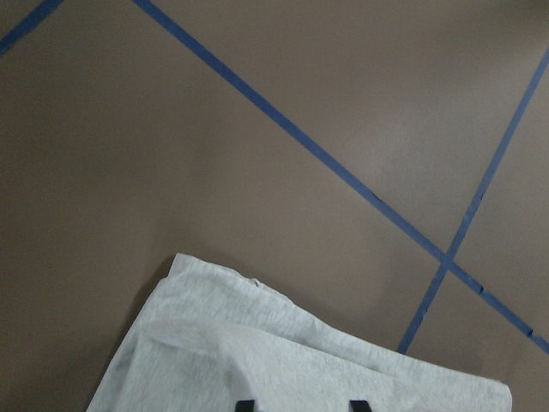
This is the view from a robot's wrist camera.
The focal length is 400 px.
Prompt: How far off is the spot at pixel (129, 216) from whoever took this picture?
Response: 29.7 centimetres

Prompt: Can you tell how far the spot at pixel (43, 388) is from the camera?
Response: 26.8 centimetres

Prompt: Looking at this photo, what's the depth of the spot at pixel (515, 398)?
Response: 39.0 centimetres

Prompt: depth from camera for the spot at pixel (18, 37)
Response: 28.7 centimetres

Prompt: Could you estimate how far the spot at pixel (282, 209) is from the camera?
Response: 33.6 centimetres

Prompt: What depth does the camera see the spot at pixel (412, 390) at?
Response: 33.0 centimetres

